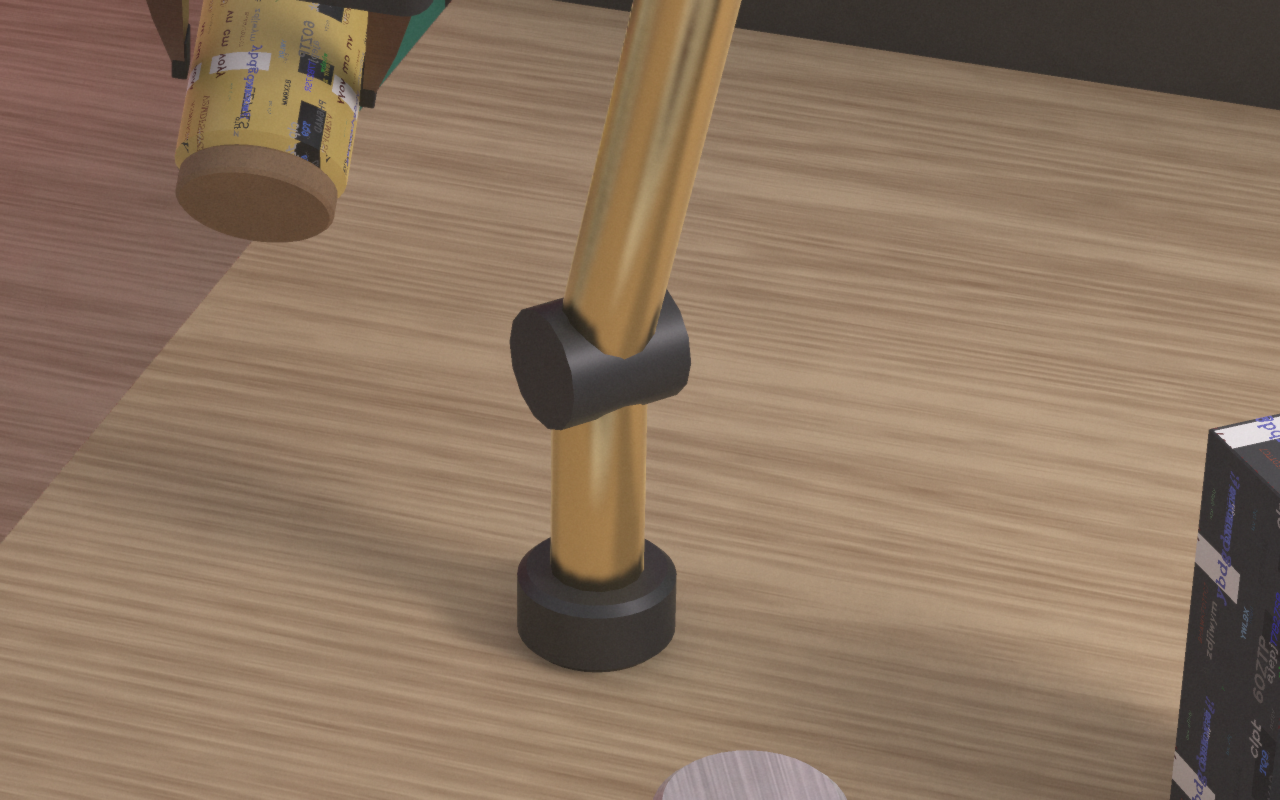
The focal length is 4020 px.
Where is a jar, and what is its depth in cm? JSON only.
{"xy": [270, 117], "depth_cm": 187.9}
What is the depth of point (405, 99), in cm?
222.0
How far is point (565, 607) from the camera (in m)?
1.734
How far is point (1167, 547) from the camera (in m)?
1.844
